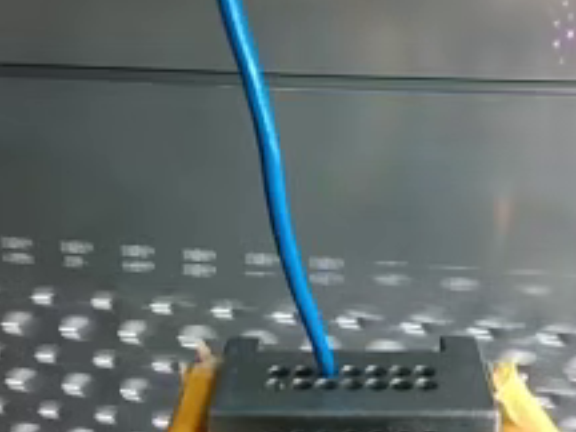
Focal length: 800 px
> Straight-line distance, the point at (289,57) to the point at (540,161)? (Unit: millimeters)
around 75 mm
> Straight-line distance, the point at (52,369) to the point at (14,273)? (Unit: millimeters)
around 34 mm
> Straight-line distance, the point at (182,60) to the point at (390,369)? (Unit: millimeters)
around 143 mm
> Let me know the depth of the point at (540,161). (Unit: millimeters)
around 220 mm
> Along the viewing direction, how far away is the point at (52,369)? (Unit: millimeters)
around 268 mm
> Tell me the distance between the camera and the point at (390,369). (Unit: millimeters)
around 118 mm
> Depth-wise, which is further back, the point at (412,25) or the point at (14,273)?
the point at (14,273)
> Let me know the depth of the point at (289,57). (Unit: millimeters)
around 229 mm
